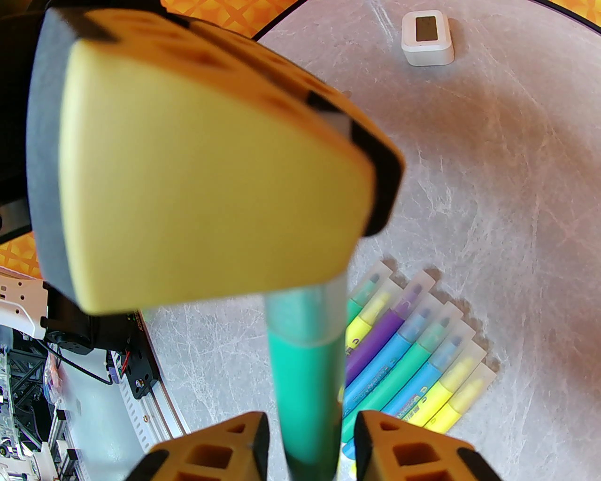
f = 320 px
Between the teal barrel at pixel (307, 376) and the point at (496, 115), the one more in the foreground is the teal barrel at pixel (307, 376).
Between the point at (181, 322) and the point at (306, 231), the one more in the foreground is the point at (306, 231).
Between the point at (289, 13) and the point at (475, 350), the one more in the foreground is the point at (475, 350).
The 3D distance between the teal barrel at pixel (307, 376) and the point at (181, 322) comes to 13 inches.
